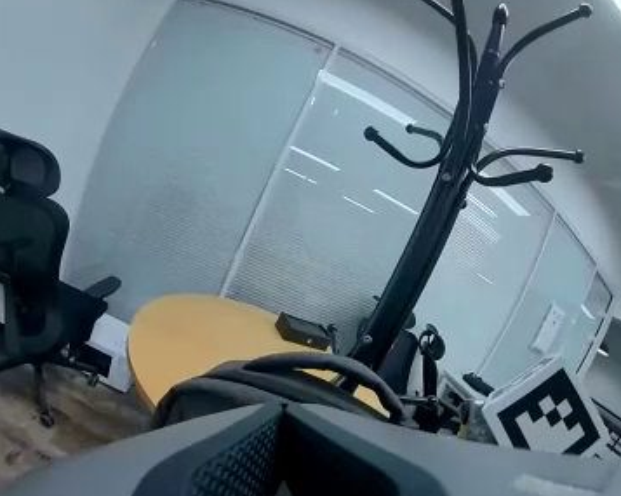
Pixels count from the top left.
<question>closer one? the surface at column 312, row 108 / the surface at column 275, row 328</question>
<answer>the surface at column 275, row 328</answer>
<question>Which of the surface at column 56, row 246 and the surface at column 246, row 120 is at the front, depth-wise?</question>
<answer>the surface at column 56, row 246</answer>
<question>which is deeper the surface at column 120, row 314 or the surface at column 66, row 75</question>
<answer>the surface at column 120, row 314</answer>
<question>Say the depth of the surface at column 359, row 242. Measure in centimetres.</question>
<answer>158 cm</answer>
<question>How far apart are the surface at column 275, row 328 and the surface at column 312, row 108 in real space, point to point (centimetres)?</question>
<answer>122 cm</answer>
